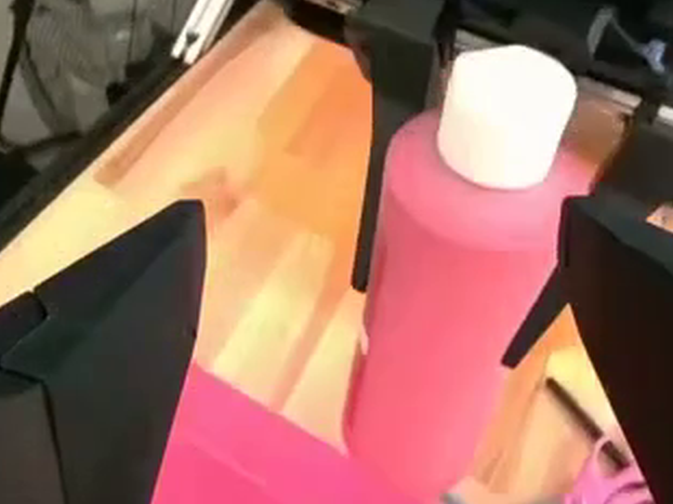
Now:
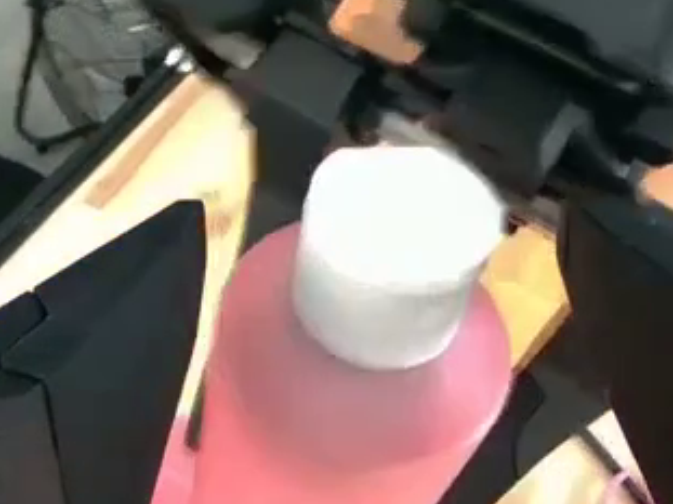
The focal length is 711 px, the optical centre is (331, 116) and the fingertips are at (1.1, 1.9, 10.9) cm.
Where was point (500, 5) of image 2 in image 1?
out of view
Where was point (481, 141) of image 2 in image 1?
[543, 43]
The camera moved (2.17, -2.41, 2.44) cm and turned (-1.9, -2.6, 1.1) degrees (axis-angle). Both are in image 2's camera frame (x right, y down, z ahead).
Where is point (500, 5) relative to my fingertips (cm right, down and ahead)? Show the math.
In image 1: out of view, so can't triangulate
Depth by eye ≈ 9.6 cm
Right of the camera = (x − centre x) × depth ÷ focal length = (500 − 331) × 9.6 ÷ 711 = 2.3 cm
Down from the camera = (y − centre y) × depth ÷ focal length = (5 − 116) × 9.6 ÷ 711 = -1.5 cm
Offset = (right, down, depth) − fingertips = (2.3, -1.5, 9.6) − (1.1, 1.9, 10.9) = (1.2, -3.4, -1.3) cm
Between the fingers? no
